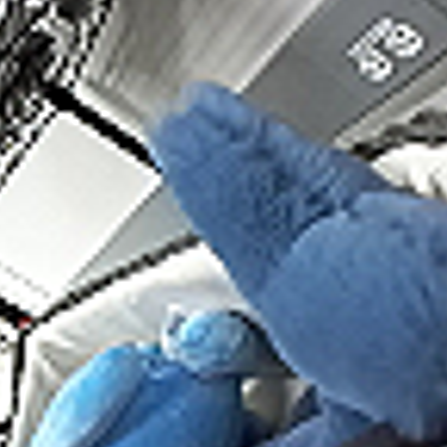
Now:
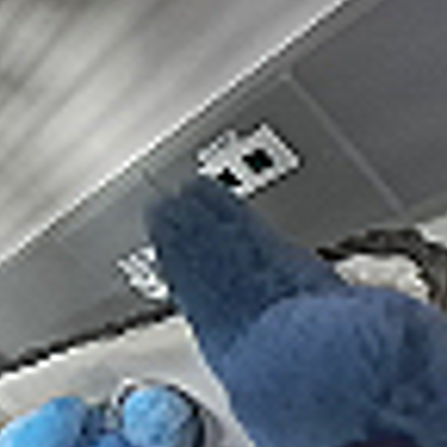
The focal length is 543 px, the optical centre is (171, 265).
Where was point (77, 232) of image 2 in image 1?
[309, 33]
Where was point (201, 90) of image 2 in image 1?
out of view
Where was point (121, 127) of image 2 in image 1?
out of view
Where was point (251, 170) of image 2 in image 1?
out of view
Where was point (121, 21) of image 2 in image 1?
out of view
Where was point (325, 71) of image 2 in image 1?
out of view
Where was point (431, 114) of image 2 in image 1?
out of view
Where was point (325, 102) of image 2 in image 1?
out of view
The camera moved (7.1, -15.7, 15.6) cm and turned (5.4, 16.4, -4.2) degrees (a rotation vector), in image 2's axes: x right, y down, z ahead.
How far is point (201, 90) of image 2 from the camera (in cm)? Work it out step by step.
In image 1: out of view, so can't triangulate
Estimated depth ≈ 35.3 cm
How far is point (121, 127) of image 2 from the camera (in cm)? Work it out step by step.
In image 1: out of view, so can't triangulate
Estimated depth ≈ 40.4 cm
